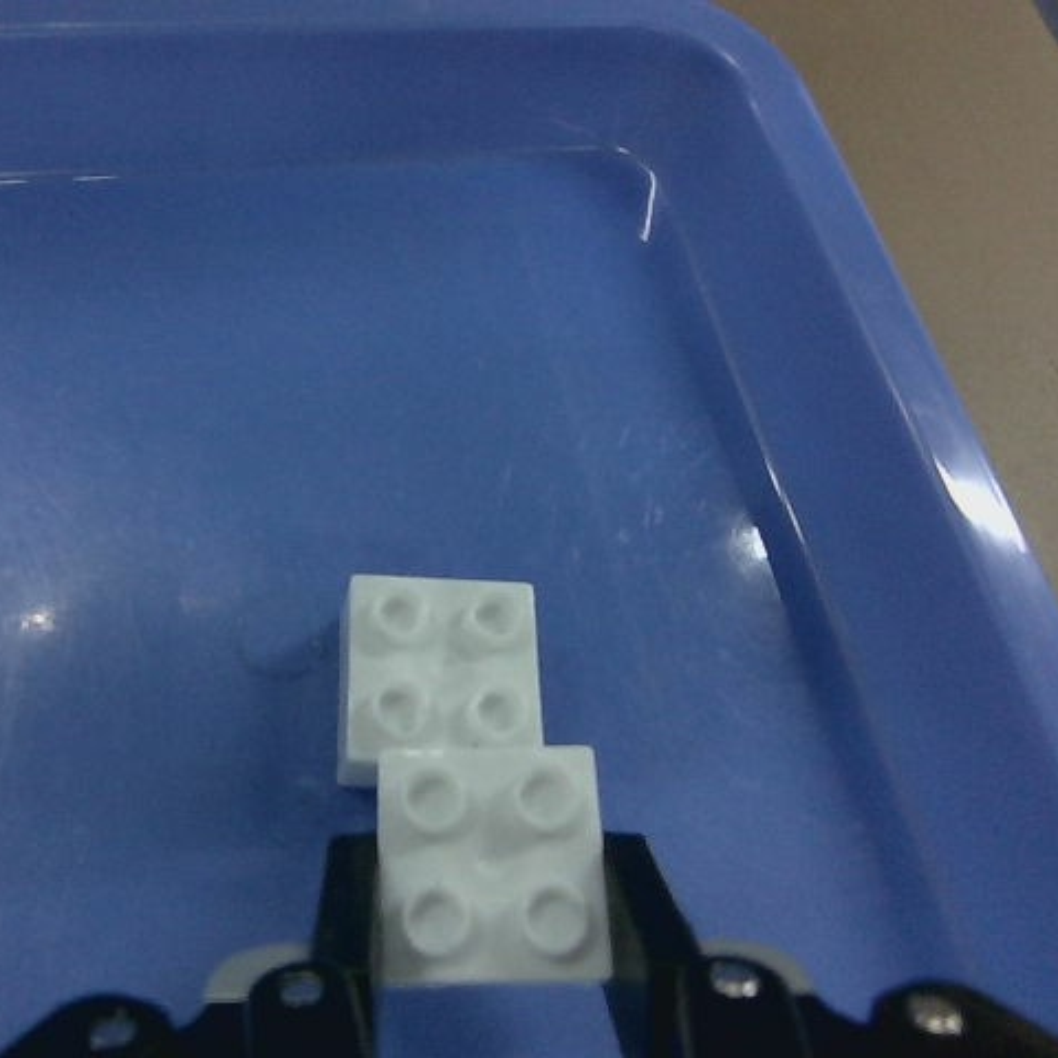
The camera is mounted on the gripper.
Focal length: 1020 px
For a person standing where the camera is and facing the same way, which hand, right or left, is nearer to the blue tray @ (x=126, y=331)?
left
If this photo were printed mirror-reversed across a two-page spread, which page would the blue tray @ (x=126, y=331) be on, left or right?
right
